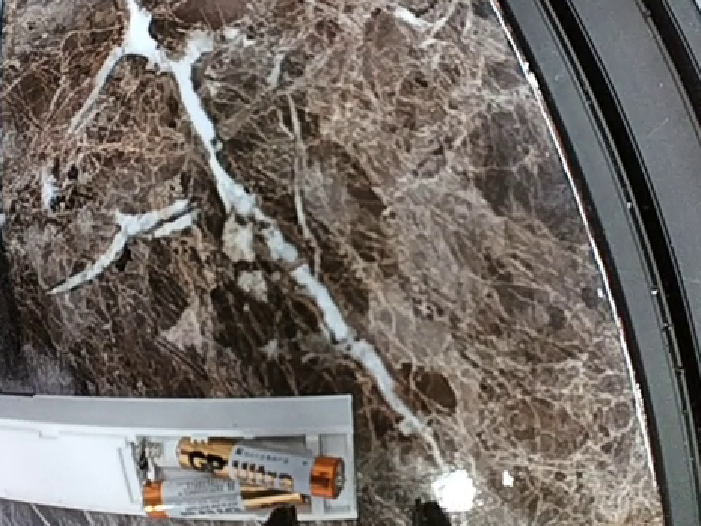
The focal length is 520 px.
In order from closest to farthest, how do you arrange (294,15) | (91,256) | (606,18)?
1. (606,18)
2. (294,15)
3. (91,256)

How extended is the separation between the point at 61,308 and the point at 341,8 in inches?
5.64

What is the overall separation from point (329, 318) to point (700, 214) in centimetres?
11.1

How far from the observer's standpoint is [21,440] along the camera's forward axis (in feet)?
0.394

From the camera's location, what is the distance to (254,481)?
118 millimetres

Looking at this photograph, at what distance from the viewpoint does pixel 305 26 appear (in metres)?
0.146

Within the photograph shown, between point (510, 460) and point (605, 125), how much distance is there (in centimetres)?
9.8

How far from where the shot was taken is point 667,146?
0.404 feet

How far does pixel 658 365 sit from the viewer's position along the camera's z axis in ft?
0.415

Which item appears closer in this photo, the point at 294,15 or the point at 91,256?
the point at 294,15

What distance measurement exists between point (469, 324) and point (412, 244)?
27 millimetres

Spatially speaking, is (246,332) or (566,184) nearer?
(566,184)

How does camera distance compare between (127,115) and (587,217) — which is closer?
(587,217)

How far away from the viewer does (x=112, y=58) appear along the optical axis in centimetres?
16.2

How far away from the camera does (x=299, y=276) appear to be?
0.149 meters

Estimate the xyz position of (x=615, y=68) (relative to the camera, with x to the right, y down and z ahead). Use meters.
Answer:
(0.075, -0.054, 0.125)

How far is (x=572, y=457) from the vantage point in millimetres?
133

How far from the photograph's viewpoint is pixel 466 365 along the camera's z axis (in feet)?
0.457

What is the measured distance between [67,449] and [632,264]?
16.3 cm

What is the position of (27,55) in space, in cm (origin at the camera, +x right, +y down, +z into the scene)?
(-13.3, -8.5, 17.3)

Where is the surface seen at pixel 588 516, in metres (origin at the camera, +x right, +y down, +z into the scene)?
(0.072, 0.076, 0.132)

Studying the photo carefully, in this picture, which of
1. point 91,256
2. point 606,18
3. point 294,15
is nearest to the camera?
point 606,18
